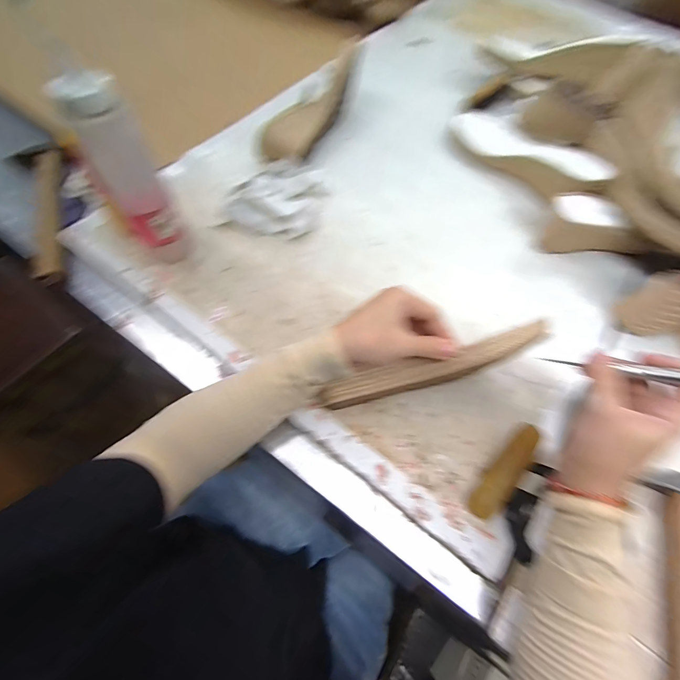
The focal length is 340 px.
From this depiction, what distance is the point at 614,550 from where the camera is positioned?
24.9cm

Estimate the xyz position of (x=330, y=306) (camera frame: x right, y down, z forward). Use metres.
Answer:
(-0.012, -0.042, 0.427)

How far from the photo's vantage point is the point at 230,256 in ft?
1.458

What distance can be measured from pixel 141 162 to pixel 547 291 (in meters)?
0.513

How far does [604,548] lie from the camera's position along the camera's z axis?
0.811ft

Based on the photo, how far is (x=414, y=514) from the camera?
32.6 cm

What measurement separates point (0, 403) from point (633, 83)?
1.152 metres

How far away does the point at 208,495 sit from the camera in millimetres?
431

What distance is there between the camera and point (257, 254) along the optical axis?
447 millimetres

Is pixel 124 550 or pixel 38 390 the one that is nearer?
pixel 124 550

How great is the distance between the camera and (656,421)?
24.4cm

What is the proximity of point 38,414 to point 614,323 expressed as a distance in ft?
3.470

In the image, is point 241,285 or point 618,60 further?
point 618,60

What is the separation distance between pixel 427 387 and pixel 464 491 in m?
0.110

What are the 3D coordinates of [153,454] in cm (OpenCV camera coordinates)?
(-15.6, 9.6, 28.5)

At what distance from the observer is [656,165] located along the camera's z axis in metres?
0.412

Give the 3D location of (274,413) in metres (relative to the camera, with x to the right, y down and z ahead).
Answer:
(-0.059, 0.066, 0.308)

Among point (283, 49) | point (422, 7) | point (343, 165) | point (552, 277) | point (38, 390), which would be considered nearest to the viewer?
point (552, 277)

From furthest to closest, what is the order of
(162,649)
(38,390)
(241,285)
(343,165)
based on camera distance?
(38,390) → (343,165) → (241,285) → (162,649)

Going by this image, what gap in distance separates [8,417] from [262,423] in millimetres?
682

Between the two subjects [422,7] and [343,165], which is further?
[422,7]

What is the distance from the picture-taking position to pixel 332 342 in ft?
0.941

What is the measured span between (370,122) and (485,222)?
0.273 metres
